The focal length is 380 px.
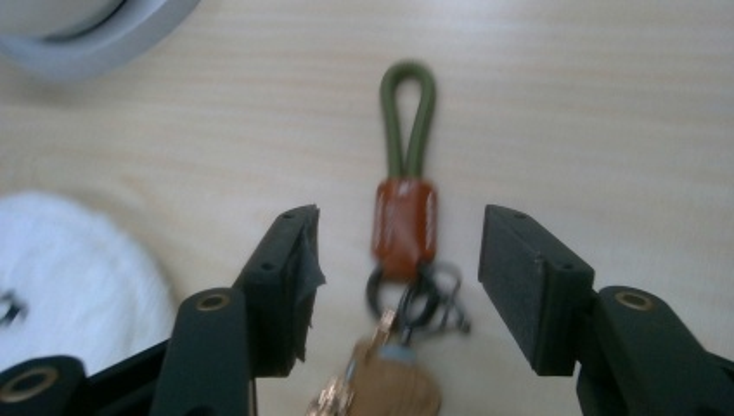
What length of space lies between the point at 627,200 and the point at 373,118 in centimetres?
11.1

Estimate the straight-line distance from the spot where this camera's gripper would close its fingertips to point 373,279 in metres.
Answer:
0.041

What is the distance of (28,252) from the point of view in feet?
0.617

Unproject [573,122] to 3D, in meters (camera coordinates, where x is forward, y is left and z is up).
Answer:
(0.159, -0.088, 0.036)

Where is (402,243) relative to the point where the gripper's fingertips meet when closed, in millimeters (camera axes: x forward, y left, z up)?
(35, -5, -7)

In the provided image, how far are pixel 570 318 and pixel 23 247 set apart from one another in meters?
0.244

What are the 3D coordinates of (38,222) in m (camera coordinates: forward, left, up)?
(0.194, 0.170, -0.008)

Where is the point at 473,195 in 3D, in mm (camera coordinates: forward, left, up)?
(156, -44, 5)

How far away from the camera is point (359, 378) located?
0.132 metres

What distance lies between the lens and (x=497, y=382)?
0.421ft

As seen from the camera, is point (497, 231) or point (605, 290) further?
point (497, 231)

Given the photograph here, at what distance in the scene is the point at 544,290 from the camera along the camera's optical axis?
71 mm

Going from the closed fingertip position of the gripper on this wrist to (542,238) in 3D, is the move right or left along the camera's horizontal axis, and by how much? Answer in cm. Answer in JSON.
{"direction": "right", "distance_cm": 2.9}

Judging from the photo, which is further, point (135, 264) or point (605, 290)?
point (135, 264)

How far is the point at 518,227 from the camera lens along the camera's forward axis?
0.279ft

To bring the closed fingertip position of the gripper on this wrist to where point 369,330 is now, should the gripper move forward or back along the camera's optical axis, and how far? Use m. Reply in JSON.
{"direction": "forward", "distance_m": 0.031}

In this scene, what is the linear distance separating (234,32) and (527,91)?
16.8 centimetres

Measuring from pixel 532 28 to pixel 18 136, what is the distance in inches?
11.69

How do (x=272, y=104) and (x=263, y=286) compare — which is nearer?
(x=263, y=286)

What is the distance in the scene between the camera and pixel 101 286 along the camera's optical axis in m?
0.174

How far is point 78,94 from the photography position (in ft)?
0.752

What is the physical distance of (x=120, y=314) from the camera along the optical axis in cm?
16.7

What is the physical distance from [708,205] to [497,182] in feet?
0.242

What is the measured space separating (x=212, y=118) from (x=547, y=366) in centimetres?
19.0

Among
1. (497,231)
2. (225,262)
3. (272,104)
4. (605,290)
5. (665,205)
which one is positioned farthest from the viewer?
(272,104)

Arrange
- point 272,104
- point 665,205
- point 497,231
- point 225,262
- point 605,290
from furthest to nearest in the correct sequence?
1. point 272,104
2. point 225,262
3. point 665,205
4. point 497,231
5. point 605,290

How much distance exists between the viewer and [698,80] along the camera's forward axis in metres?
0.155
